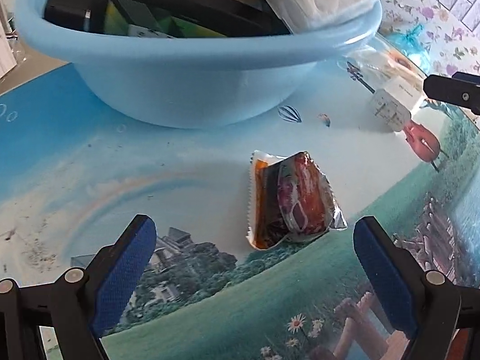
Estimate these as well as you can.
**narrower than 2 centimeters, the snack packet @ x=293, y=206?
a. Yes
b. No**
b

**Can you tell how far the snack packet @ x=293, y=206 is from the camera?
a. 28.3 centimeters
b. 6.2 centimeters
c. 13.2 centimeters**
c

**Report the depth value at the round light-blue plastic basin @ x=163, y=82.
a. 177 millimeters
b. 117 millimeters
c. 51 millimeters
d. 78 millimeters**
b

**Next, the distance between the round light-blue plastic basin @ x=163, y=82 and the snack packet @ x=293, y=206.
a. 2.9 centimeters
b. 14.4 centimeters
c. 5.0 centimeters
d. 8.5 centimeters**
d

